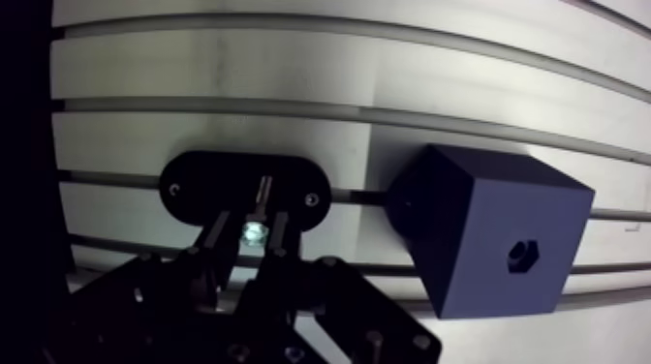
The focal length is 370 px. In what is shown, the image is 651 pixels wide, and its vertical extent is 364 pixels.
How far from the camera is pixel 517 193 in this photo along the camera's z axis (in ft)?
0.493

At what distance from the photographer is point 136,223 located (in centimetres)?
22.7

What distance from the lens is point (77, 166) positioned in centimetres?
21.4

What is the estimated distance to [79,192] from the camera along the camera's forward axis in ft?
0.722

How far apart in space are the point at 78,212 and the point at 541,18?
0.339m

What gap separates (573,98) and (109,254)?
34.4 cm

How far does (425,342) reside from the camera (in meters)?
0.091

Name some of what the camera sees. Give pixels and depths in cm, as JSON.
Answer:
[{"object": "dark blue block", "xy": [466, 223], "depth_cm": 15.3}]

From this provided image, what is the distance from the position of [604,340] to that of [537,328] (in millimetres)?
107

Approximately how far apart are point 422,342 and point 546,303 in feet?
0.417

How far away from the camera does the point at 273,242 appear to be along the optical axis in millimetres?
144

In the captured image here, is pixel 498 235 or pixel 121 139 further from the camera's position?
pixel 121 139

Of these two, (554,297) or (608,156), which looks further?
(608,156)

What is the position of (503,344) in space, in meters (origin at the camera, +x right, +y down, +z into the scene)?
(0.148, 0.124, 0.257)

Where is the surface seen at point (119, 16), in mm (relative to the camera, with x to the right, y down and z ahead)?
(-123, -107, 184)

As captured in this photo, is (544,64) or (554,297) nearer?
(554,297)

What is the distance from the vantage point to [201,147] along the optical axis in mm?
212

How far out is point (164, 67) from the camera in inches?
7.69
